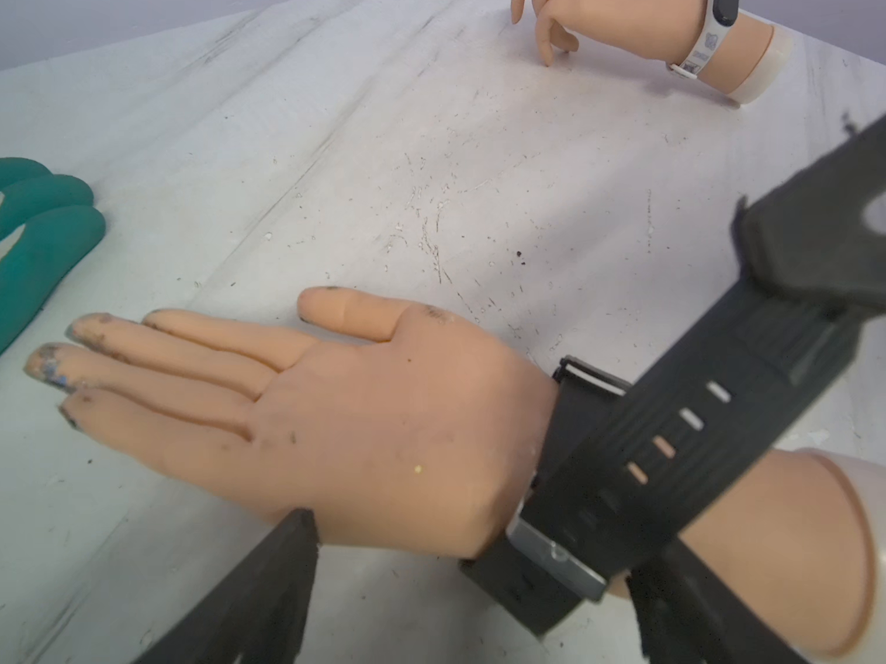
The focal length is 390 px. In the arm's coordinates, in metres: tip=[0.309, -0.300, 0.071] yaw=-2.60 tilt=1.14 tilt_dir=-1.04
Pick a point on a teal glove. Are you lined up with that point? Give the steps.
Teal glove: pixel (14, 222)
Going straight down, the gripper lands at: (475, 531)
Gap right in the image ≈ -0.217 m
Gap up in the image ≈ 0.127 m
Image right, in the arm's axes = (cos(yaw), sin(yaw)) = (cos(-2.60), sin(-2.60)) = (-0.857, -0.516)
Image up, in the arm's axes = (-sin(yaw), cos(yaw)) = (0.516, -0.857)
Move = gap right × image right + gap up × image up = -0.217 × (-0.857, -0.516) + 0.127 × (0.516, -0.857) = (0.252, 0.003) m
Target = tip + move = (0.309, -0.300) + (0.252, 0.003) = (0.561, -0.297) m
Length of the move = √(0.252² + 0.003²) = 0.252 m
Lined up (within 0.02 m)? 0.252 ≥ 0.02, so no
